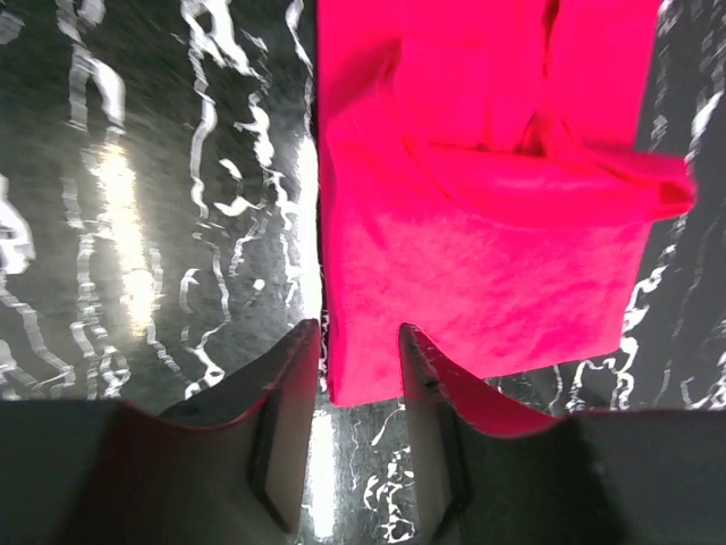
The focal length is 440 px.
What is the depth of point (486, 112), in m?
0.24
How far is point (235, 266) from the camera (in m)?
0.25
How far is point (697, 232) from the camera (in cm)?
34.4
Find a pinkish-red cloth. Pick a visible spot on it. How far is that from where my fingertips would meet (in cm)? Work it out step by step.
Where the fingertips would meet: pixel (358, 334), depth ≈ 14.9 cm
Pinkish-red cloth: pixel (492, 203), depth ≈ 24.5 cm
Forward = object depth - fingertip depth = 24.5 - 14.9 = 9.6 cm
Right of the fingertips ≈ 7.3 cm
Down from the fingertips ≈ -6.0 cm
Distance = √(forward² + right² + down²) = √(9.6² + 7.3² + (-6.0)²) = 13.5 cm
